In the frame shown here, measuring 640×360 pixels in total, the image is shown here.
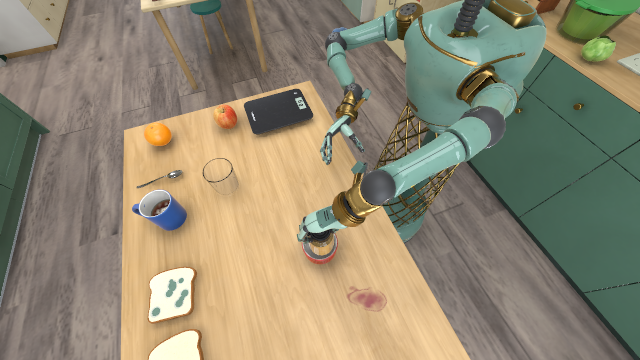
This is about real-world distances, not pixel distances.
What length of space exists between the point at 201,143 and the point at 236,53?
219.6cm

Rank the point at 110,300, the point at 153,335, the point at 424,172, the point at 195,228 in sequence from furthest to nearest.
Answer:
the point at 110,300, the point at 195,228, the point at 153,335, the point at 424,172

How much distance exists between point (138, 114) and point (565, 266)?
315.5cm

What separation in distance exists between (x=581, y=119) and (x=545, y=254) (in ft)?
2.791

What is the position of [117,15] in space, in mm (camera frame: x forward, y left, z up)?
(3129, 2431, 1975)

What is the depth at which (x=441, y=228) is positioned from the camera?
5.400 ft

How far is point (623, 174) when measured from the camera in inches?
40.85

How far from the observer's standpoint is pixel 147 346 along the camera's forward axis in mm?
575

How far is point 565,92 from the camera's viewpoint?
1133 millimetres

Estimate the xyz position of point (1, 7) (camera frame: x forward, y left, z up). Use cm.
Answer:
(237.7, 290.5, 157.3)

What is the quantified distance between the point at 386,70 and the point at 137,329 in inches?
101.13

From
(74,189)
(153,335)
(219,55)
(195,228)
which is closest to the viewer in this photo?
(153,335)

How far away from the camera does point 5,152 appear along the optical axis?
1721 mm

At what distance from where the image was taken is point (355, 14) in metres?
2.879

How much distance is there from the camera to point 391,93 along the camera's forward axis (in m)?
2.314

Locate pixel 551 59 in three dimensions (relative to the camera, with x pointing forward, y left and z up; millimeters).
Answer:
(1147, -1018, 530)

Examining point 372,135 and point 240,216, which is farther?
point 372,135

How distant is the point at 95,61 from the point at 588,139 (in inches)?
153.33

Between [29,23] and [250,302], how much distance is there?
3736mm

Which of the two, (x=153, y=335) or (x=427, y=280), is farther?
(x=427, y=280)

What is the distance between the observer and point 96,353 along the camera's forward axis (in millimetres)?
1329

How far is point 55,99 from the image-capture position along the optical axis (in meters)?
2.356

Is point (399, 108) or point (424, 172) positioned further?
point (399, 108)
